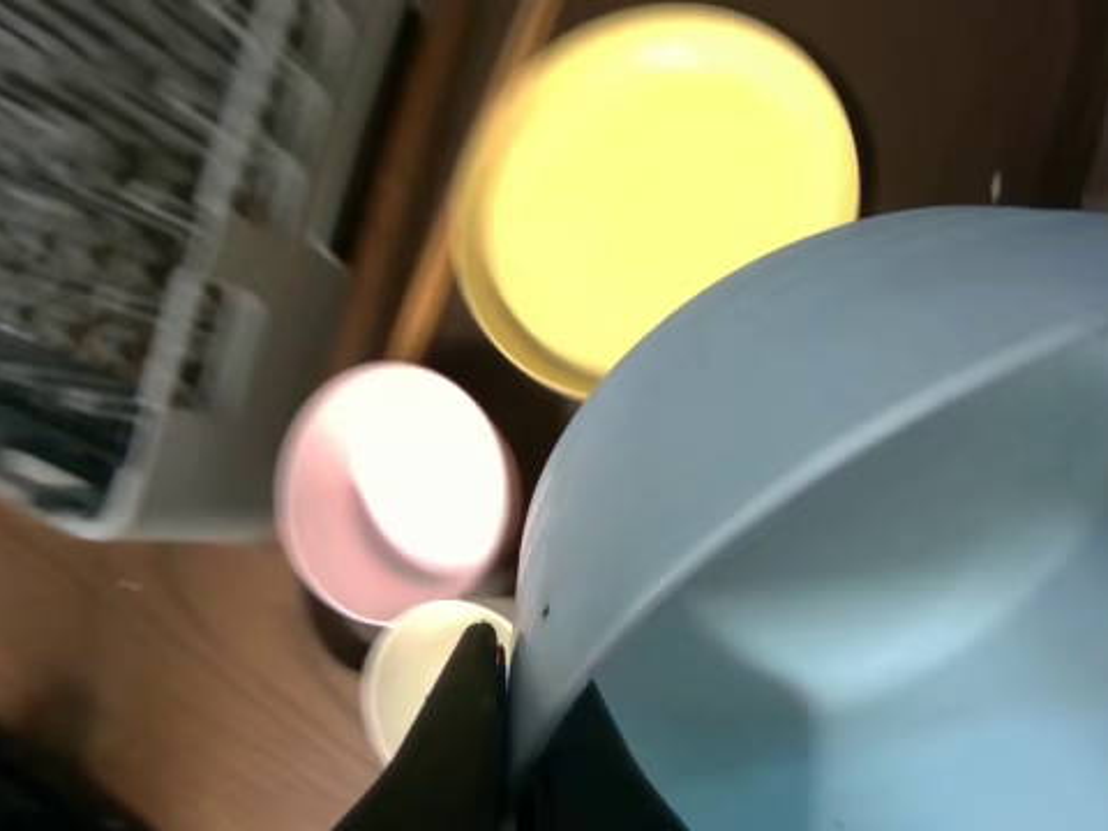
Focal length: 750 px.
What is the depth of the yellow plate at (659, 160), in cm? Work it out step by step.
Physical span ≈ 18.6 cm
Edge pixels: (463, 290), (809, 60)
Span in the image = √((809 − 463)² + (290 − 60)²) = 415 px
Depth = focal length × physical span / span in the image = 750 × 18.6 / 415 = 33.6 cm
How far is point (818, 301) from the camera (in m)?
0.09
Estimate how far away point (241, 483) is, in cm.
39.4
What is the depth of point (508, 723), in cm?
7.2
